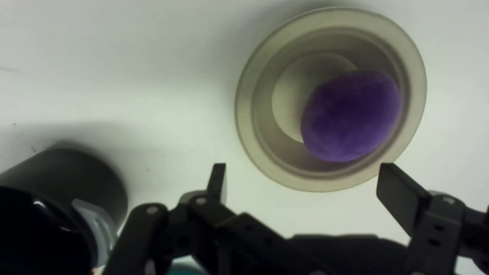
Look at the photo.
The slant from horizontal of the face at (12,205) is 84°.
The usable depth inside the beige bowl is 4 cm.
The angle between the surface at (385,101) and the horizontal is 26°.
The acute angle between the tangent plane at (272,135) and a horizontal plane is 60°.
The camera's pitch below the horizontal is 68°.
